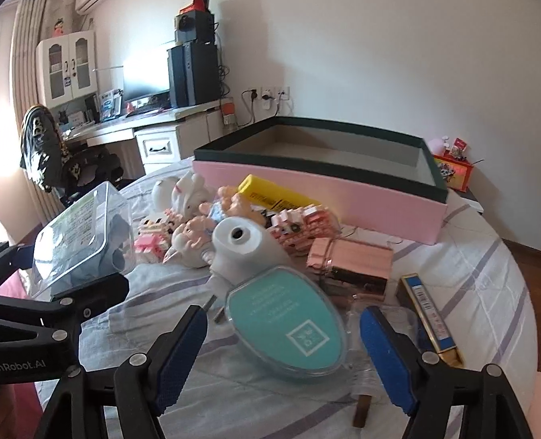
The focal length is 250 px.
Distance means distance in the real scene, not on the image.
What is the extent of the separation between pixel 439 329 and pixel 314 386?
0.082m

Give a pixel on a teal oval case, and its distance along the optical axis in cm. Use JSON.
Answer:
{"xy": [286, 324], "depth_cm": 12.0}

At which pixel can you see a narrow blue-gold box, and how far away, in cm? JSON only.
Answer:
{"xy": [431, 312], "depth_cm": 12.4}

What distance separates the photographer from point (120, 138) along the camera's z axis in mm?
1180

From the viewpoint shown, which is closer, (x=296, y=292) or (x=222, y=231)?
(x=296, y=292)

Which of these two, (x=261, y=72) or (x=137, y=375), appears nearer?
(x=137, y=375)

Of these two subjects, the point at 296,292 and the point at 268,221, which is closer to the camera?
the point at 296,292

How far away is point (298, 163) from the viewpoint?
23.5cm

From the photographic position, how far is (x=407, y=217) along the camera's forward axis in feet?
0.678

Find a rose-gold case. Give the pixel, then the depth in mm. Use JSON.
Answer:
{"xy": [350, 259], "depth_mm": 144}

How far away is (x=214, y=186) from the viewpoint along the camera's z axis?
0.295 m

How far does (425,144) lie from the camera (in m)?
0.327

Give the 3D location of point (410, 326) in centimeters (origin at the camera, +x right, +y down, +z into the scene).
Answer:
(8.6, 6.4, 12.4)

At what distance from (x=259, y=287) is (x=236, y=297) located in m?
0.015

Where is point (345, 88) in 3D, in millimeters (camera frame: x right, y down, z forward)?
(402, -743, 1200)

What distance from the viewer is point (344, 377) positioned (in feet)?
0.372

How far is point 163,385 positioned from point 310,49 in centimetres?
150.6

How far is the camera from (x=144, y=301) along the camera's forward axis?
0.163 m

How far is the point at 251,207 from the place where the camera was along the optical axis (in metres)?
0.186

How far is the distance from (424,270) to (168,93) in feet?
5.777
